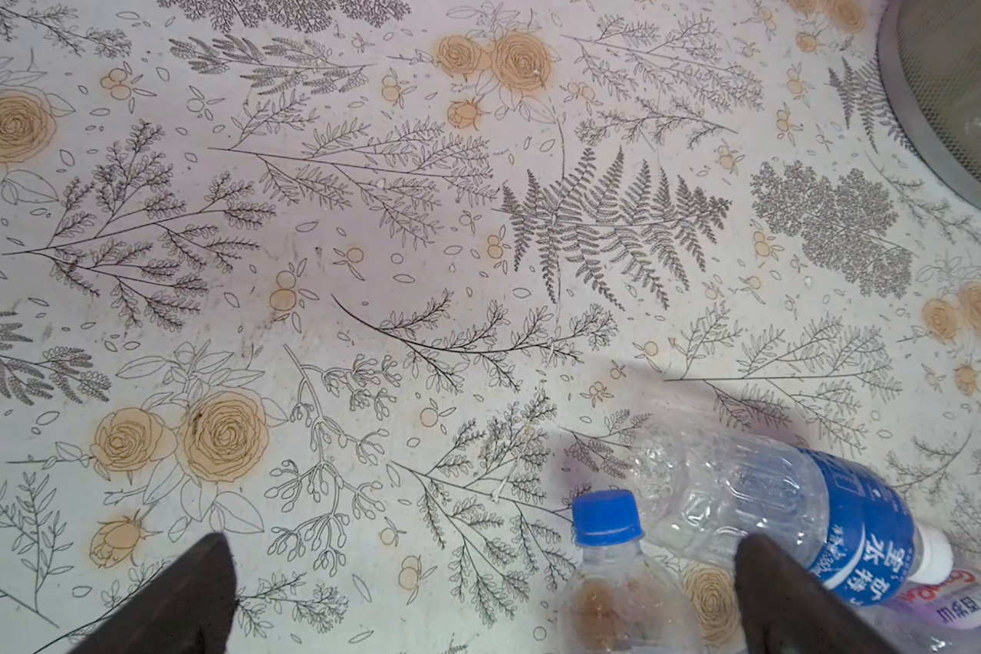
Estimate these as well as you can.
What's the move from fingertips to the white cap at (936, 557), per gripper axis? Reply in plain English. 22 cm right, 15 cm down and 10 cm forward, relative to the hand.
